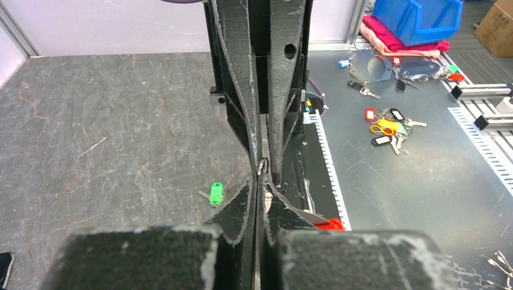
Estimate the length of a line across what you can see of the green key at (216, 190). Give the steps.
Real size ≈ 4.7 cm
Opposite edges: (215, 205), (217, 182)
Size in the image = sqrt((217 - 215)^2 + (205 - 182)^2) = 23 px
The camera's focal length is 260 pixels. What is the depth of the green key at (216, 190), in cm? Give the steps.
Distance from the camera = focal length * real size / size in the image = 260 * 4.7 / 23 = 53.1 cm
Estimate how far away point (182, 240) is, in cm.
3.3
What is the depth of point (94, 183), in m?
0.52
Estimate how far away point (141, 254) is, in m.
0.03
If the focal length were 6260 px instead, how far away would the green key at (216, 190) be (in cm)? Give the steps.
Distance from the camera = focal length * real size / size in the image = 6260 * 4.7 / 23 = 1279.2 cm
